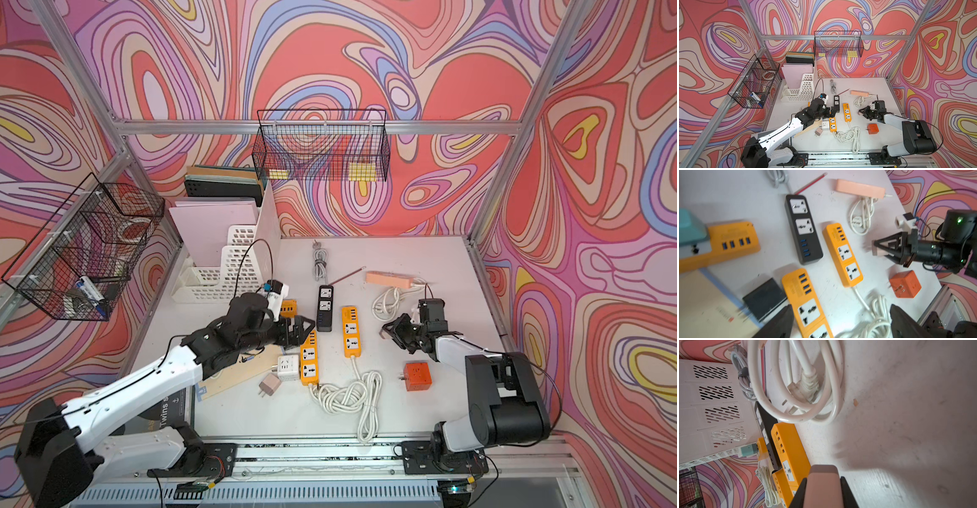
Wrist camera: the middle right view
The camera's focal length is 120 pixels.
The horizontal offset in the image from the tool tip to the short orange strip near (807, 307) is 6.3 centimetres to the left.
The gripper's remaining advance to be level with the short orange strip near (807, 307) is 8.6 centimetres.
